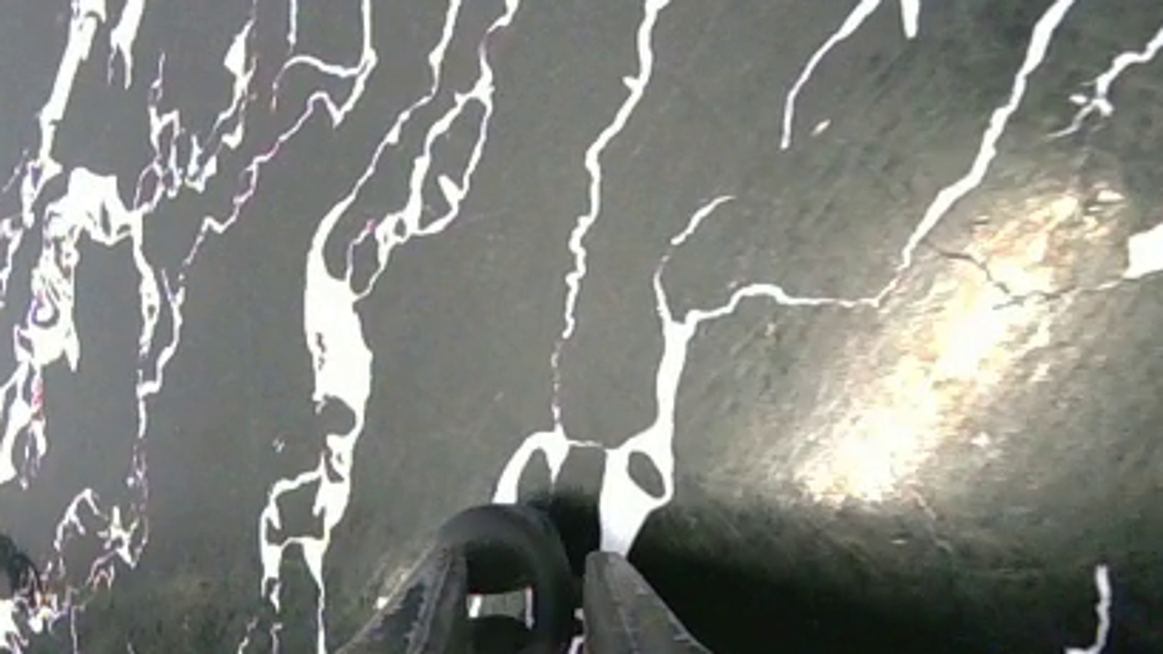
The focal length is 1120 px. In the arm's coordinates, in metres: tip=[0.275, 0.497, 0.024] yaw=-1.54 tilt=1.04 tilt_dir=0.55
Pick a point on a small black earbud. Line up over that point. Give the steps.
Small black earbud: at (521, 575)
Where the gripper would land: (533, 570)
Error right in the picture ≈ -0.002 m
Error up in the picture ≈ -0.001 m
Picture right, in the arm's axes = (cos(yaw), sin(yaw)) = (cos(-1.54), sin(-1.54)) = (0.031, -1.000)
Picture up, in the arm's axes = (-sin(yaw), cos(yaw)) = (1.000, 0.031)
Move = error right × picture right + error up × picture up = -0.002 × (0.031, -1.000) + (-0.001) × (1.000, 0.031) = (-0.001, 0.002) m
New position = tip + move = (0.275, 0.497) + (-0.001, 0.002) = (0.274, 0.499) m
Distance to move = √((-0.001)² + 0.002²) = 0.002 m
Lined up to begin with (within 0.02 m)? 0.002 < 0.02, so yes
